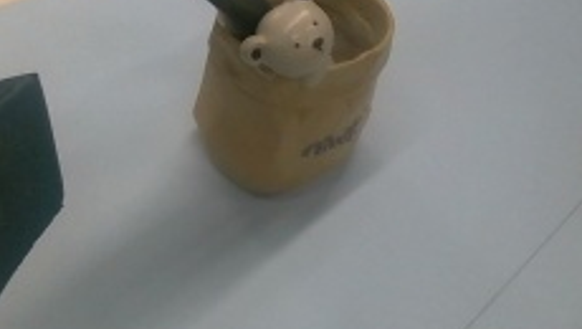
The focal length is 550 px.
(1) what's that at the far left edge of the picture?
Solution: a dark green, flat-sided thing, only partly visible
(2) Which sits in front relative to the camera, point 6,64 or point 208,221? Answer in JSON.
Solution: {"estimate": "point 208,221"}
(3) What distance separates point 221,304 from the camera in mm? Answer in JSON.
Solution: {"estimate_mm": 229}
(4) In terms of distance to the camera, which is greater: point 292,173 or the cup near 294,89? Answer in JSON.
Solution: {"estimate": "point 292,173"}
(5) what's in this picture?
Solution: a tan sack-shaped pot with a little bear peeking over its rim sits on a pale surface, with a dark green thing at the left edge.
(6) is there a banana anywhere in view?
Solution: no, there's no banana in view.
